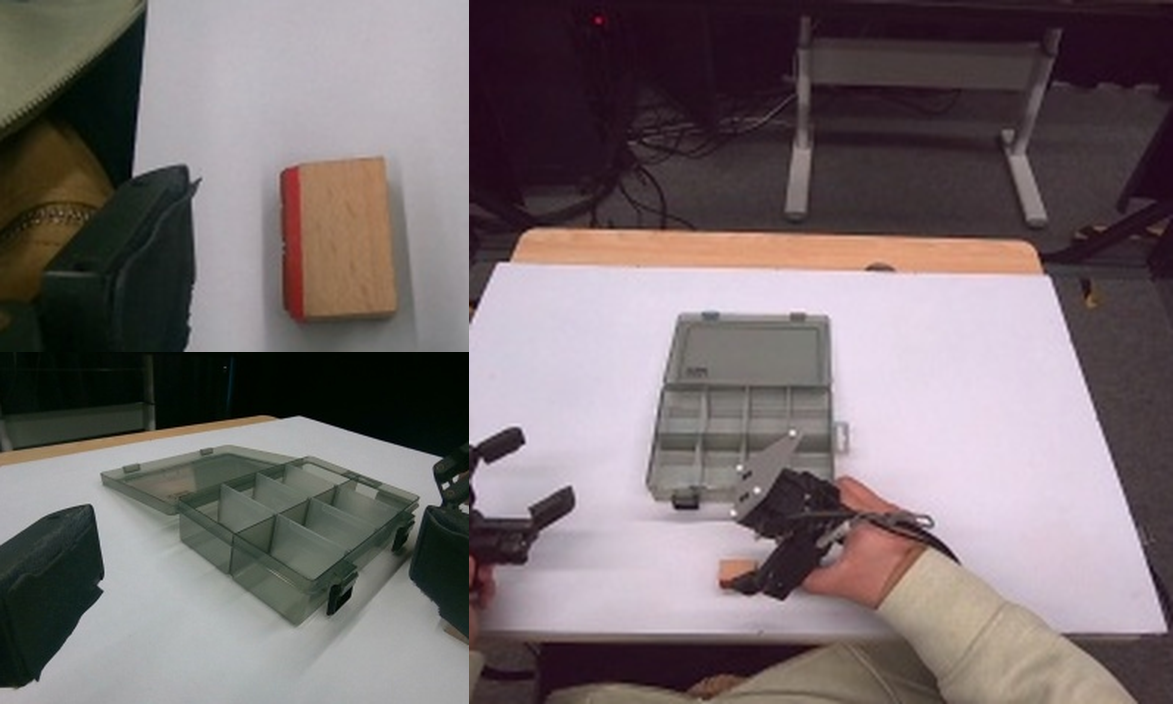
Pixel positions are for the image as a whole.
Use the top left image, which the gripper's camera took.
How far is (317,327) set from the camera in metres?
0.13

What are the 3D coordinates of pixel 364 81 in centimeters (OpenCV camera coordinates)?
(3.6, -2.6, 15.0)

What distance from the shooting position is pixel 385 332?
13.0cm

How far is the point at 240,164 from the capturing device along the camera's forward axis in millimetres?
151

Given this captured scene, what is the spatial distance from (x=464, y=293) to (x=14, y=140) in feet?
0.52

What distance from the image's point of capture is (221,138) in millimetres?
154

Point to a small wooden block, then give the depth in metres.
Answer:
[338, 242], 0.123 metres

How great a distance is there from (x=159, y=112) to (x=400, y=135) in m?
0.07

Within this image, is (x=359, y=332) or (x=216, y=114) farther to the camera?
(x=216, y=114)

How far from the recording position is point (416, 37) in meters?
0.15

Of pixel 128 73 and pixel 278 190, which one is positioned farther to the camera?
pixel 128 73

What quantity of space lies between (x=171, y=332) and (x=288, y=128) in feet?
0.25

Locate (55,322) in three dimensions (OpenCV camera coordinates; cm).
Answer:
(-2.0, 1.7, 6.9)

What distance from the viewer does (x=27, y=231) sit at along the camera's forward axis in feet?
0.65

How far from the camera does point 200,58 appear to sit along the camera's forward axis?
0.537ft

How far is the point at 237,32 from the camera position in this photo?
164mm

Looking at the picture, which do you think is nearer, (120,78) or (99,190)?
(99,190)

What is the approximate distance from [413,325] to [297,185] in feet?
0.14
